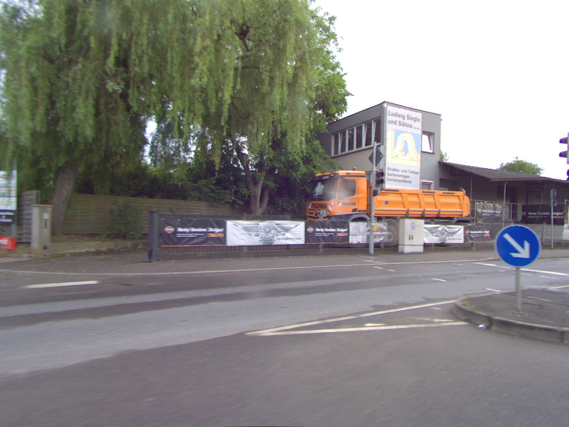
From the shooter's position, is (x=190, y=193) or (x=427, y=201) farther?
(x=190, y=193)

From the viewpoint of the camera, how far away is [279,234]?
40.2 ft

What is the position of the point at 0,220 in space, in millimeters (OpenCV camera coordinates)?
(-10958, 256, 13022)

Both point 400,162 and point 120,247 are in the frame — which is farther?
point 400,162

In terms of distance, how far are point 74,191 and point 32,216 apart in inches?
116

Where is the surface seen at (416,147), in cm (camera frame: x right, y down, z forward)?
(857, -410, 2328)

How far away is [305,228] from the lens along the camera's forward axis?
42.0ft

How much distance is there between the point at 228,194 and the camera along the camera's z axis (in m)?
21.5

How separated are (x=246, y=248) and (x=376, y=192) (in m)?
5.64

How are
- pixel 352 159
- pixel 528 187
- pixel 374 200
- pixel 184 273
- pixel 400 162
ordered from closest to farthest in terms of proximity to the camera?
pixel 184 273 → pixel 374 200 → pixel 400 162 → pixel 352 159 → pixel 528 187

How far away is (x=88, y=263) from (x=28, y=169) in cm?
602

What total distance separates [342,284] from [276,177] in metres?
17.1

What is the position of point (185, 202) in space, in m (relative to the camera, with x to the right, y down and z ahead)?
(-5.63, -0.58, 19.58)

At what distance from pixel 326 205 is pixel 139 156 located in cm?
893

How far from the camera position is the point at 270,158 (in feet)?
75.0

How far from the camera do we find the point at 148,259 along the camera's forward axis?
10094mm

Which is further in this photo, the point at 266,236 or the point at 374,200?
the point at 374,200

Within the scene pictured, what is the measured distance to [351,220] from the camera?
13.9 metres

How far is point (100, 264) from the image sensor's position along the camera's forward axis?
31.0 feet

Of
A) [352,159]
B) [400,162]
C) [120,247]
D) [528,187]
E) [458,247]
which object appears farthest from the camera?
[528,187]

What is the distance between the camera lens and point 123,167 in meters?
20.0

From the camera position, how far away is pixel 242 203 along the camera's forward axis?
22.6m

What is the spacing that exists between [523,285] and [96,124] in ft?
45.3
